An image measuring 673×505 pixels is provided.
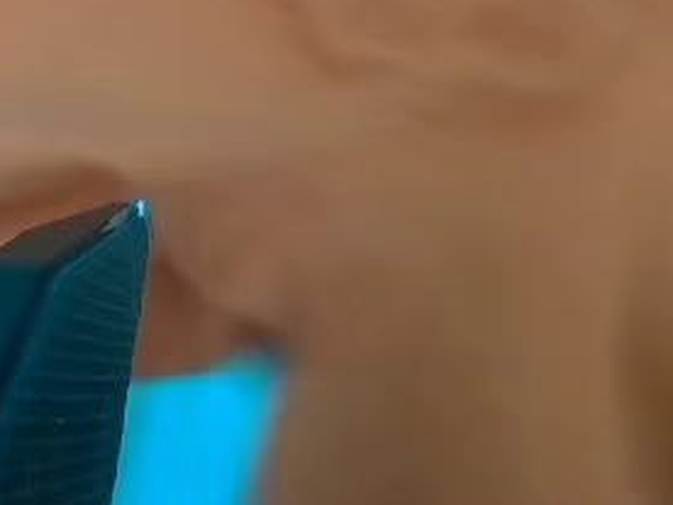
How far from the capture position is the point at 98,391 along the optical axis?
0.281 ft

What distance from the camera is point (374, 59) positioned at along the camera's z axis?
15.4 cm

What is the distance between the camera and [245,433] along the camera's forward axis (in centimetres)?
12.6

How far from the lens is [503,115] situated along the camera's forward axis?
0.492 feet

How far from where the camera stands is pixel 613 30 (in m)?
0.154

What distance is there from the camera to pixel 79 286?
3.23 inches

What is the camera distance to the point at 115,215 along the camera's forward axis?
0.319 feet

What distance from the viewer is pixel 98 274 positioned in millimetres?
87
